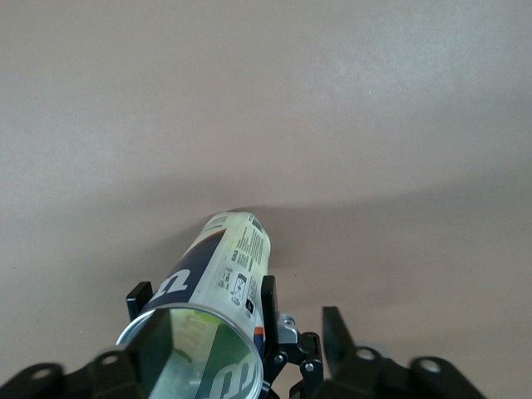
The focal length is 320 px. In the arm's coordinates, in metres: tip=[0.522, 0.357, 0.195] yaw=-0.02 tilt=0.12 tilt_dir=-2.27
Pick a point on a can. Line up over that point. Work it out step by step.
Can: pixel (211, 290)
Going straight down, the gripper lands at: (248, 311)
Error right in the image ≈ -0.020 m
Error up in the image ≈ 0.010 m
Image right, in the arm's axes = (cos(yaw), sin(yaw)) = (cos(-0.02), sin(-0.02)) = (1.000, -0.020)
Image up, in the arm's axes = (-sin(yaw), cos(yaw)) = (0.020, 1.000)
Move = error right · image right + error up · image up = -0.020 · (1.000, -0.020) + 0.010 · (0.020, 1.000) = (-0.020, 0.010) m
Target = tip + move = (0.522, 0.357) + (-0.020, 0.010) = (0.502, 0.367) m
Distance to move = √((-0.020)² + 0.010²) = 0.022 m
Lined up before moving (within 0.02 m)? 0.022 ≥ 0.02, so no
